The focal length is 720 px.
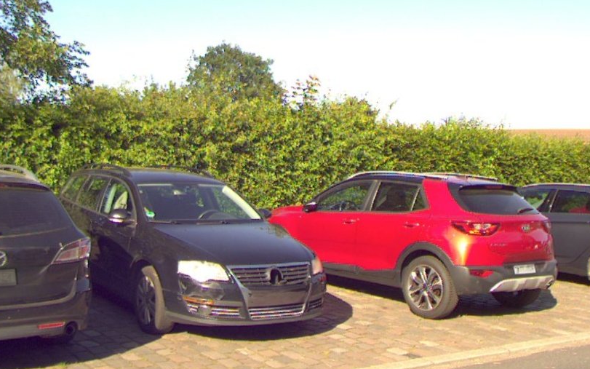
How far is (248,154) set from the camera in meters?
13.7

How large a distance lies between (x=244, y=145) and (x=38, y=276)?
29.0ft

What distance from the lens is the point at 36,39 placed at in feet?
34.2

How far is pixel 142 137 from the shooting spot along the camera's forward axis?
40.3 ft

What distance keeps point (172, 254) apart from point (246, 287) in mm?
725

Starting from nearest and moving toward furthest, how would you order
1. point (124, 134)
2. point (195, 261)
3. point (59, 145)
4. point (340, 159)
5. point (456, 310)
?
point (195, 261)
point (456, 310)
point (59, 145)
point (124, 134)
point (340, 159)

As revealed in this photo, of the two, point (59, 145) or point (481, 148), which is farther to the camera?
point (481, 148)

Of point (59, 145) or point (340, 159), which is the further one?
point (340, 159)

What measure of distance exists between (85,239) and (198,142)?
735 centimetres

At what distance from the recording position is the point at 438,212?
7.93 meters

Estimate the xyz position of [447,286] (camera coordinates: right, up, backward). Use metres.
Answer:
(1.56, -1.03, -7.79)

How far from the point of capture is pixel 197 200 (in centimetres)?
857

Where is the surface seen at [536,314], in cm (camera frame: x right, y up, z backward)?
(262, -137, -831)

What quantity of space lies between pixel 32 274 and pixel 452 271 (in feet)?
14.6

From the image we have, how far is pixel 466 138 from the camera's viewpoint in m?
17.7

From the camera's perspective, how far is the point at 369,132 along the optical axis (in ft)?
50.9

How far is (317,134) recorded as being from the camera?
14.6 metres

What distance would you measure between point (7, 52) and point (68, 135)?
171 centimetres

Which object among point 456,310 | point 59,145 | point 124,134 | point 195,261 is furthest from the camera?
point 124,134

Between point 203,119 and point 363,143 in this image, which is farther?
point 363,143

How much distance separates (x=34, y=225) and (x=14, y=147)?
6.32 meters

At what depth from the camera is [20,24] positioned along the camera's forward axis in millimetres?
11884

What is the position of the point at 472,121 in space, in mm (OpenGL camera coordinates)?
(4239, 1475, -18025)
